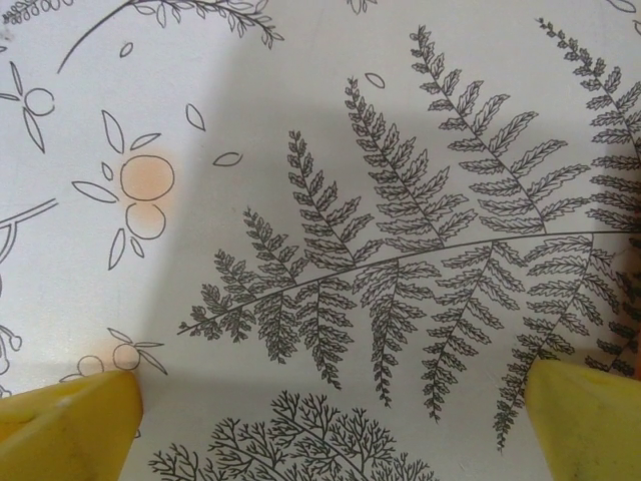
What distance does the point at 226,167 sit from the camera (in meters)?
0.092

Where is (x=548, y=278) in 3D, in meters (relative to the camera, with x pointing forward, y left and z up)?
(0.094, -0.054, -0.009)

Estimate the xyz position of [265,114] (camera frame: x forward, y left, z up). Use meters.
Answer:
(0.091, 0.014, 0.029)

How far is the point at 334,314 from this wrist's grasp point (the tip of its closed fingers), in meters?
0.017

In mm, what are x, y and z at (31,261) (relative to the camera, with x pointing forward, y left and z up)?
(92, 70, -5)

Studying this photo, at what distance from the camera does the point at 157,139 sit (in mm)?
91

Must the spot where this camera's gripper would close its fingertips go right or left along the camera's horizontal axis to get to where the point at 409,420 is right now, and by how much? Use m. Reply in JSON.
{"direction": "right", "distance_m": 0.019}

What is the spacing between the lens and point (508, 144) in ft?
0.301

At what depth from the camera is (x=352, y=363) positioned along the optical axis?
0.310ft

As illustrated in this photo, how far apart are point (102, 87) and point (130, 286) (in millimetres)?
47

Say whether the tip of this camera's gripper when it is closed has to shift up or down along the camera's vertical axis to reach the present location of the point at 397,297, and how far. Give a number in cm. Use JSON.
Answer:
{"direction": "up", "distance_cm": 2.1}

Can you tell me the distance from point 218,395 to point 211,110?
2.68 inches

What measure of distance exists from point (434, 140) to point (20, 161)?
98 mm

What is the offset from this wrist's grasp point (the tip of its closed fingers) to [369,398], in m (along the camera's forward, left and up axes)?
(0.001, -0.009, -0.004)

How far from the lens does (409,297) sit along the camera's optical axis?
0.094 meters

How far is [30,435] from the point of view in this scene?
63 millimetres

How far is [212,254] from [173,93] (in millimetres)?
39

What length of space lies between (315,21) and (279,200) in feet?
0.139

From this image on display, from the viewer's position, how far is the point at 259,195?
92 mm

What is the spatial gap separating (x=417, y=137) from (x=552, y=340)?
5.9 cm

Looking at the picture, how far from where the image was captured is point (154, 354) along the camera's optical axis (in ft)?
0.308

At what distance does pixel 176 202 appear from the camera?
0.092 metres
